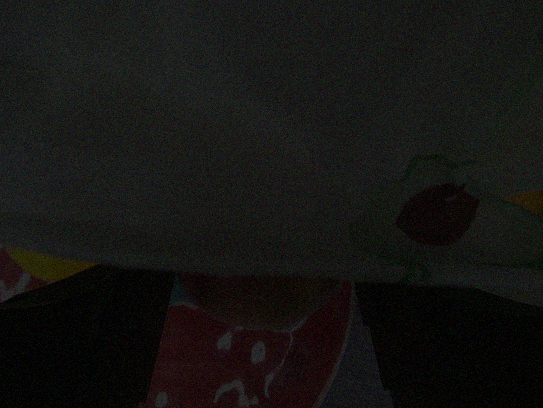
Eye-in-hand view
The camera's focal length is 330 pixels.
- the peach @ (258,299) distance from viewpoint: 11.1 cm
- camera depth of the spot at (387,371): 11.0 cm
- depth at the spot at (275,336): 18.2 cm
